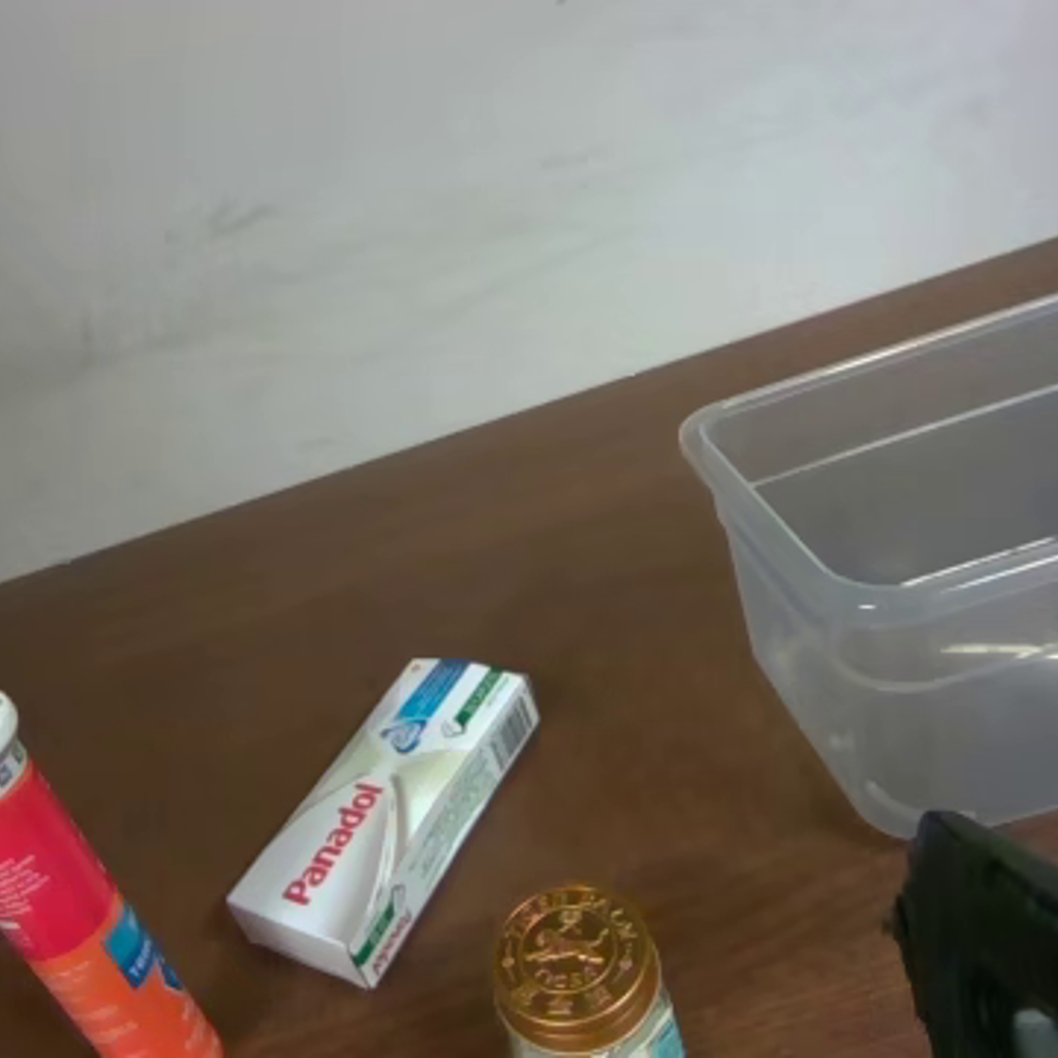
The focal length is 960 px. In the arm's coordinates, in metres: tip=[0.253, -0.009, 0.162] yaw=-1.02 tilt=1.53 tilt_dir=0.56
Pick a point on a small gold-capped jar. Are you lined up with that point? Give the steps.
Small gold-capped jar: at (580, 994)
Spot straight below the gripper: below the picture
Offset right in the picture ≈ -0.003 m
Offset up in the picture ≈ 0.065 m
Picture right, in the arm's axes = (cos(yaw), sin(yaw)) = (cos(-1.02), sin(-1.02)) = (0.523, -0.852)
Picture up, in the arm's axes = (-sin(yaw), cos(yaw)) = (0.852, 0.523)
Move = offset right * picture right + offset up * picture up = -0.003 * (0.523, -0.852) + 0.065 * (0.852, 0.523) = (0.054, 0.037) m
New position = tip + move = (0.253, -0.009) + (0.054, 0.037) = (0.307, 0.028) m
Distance to move = sqrt(0.054^2 + 0.037^2) = 0.065 m
Lined up (within 0.02 m)? 0.065 >= 0.02, so no
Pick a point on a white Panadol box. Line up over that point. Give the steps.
White Panadol box: at (333, 894)
Spot straight below the gripper: below the picture
Offset right in the picture ≈ -0.077 m
Offset up in the picture ≈ 0.132 m
Picture right, in the arm's axes = (cos(yaw), sin(yaw)) = (cos(-1.02), sin(-1.02)) = (0.523, -0.852)
Picture up, in the arm's axes = (-sin(yaw), cos(yaw)) = (0.852, 0.523)
Move = offset right * picture right + offset up * picture up = -0.077 * (0.523, -0.852) + 0.132 * (0.852, 0.523) = (0.072, 0.135) m
New position = tip + move = (0.253, -0.009) + (0.072, 0.135) = (0.325, 0.126) m
Distance to move = sqrt(0.072^2 + 0.135^2) = 0.153 m
Lined up before the move (within 0.02 m)? 0.153 >= 0.02, so no
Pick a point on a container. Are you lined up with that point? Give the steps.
Container: at (1050, 504)
Spot straight below the gripper: below the picture
Offset right in the picture ≈ 0.193 m
Offset up in the picture ≈ 0.251 m
Picture right, in the arm's axes = (cos(yaw), sin(yaw)) = (cos(-1.02), sin(-1.02)) = (0.523, -0.852)
Picture up, in the arm's axes = (-sin(yaw), cos(yaw)) = (0.852, 0.523)
Move = offset right * picture right + offset up * picture up = 0.193 * (0.523, -0.852) + 0.251 * (0.852, 0.523) = (0.315, -0.033) m
New position = tip + move = (0.253, -0.009) + (0.315, -0.033) = (0.568, -0.042) m
Distance to move = sqrt(0.315^2 + (-0.033)^2) = 0.317 m
Lined up (within 0.02 m)? 0.317 >= 0.02, so no
